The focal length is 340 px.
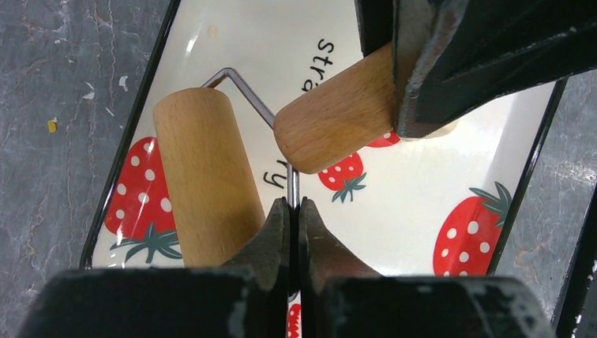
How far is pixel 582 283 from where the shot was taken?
0.255m

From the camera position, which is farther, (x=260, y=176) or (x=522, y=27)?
(x=260, y=176)

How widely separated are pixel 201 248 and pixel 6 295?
20.0 cm

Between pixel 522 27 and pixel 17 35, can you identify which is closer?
pixel 522 27

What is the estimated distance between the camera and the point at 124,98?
0.778 feet

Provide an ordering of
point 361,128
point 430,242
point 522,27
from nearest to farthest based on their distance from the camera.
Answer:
point 522,27, point 361,128, point 430,242

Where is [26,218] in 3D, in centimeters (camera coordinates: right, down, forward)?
(-18.9, 3.4, 23.8)

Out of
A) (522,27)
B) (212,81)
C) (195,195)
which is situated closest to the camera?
(522,27)

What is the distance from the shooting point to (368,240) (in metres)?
0.245

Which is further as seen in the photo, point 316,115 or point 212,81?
point 212,81

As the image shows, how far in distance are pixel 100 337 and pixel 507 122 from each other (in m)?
0.274

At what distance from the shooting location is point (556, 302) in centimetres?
25.6

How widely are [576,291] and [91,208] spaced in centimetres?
36.1

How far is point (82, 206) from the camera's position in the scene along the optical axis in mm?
239

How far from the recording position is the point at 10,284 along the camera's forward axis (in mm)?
240

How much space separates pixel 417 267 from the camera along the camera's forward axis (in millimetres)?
247

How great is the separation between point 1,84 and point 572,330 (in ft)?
1.471

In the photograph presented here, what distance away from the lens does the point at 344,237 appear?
24.4 centimetres

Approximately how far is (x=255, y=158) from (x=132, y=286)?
20.7cm

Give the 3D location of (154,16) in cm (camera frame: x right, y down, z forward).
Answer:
(-10.0, -10.5, 23.5)

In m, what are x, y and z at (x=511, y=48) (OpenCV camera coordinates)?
(0.042, -0.024, 0.065)

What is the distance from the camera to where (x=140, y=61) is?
0.236 metres

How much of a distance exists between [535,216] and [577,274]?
56mm
